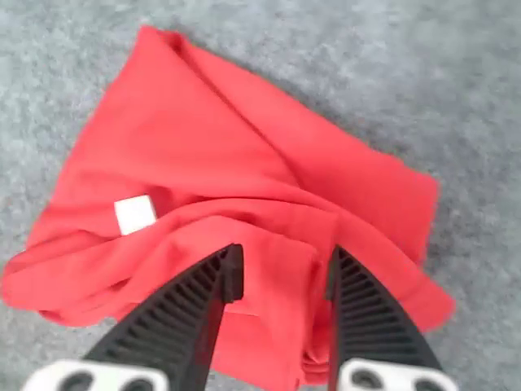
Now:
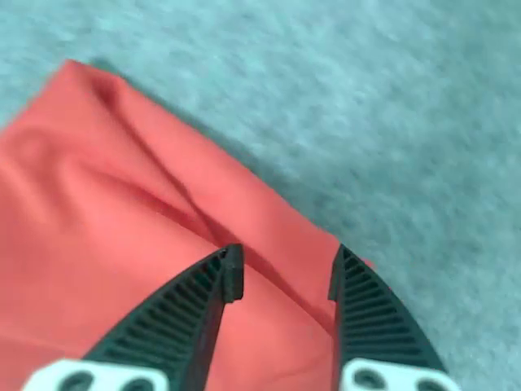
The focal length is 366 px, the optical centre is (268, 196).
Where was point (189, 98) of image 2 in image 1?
[237, 46]
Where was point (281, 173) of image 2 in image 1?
[329, 107]
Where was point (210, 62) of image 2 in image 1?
[251, 10]
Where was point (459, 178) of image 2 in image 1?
[504, 87]
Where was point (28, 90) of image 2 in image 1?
[94, 60]
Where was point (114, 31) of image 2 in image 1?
out of view
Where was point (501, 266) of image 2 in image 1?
out of view
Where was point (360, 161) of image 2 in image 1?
[404, 84]
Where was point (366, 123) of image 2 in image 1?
[404, 45]
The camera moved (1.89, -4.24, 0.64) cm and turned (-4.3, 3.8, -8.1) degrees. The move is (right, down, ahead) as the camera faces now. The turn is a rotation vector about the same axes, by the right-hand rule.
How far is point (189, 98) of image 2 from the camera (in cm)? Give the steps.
In image 1: (237, 46)
Lens distortion: small
Corrected for the turn = (237, 46) rotated by (4.3, -3.8, 8.1) degrees = (235, 7)
Disparity in y = 7 - 98 = -91 px
Pixels from centre = 7 - 196 = -189 px
Depth = (focal length · move down - pixels from centre · move ahead) / disparity = (366 · (-4.24) - (-189) · 0.64) / (-91) = (-1551.84 - (-120.96)) / (-91) = -1430.88 / (-91) = 15.7 cm
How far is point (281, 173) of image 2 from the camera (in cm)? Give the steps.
In image 1: (329, 107)
Lens distortion: small
Corrected for the turn = (329, 107) rotated by (4.3, -3.8, 8.1) degrees = (319, 86)
Disparity in y = 86 - 173 = -87 px
Pixels from centre = 86 - 196 = -110 px
Depth = (focal length · move down - pixels from centre · move ahead) / disparity = (366 · (-4.24) - (-110) · 0.64) / (-87) = (-1551.84 - (-70.4)) / (-87) = -1481.44 / (-87) = 17.0 cm
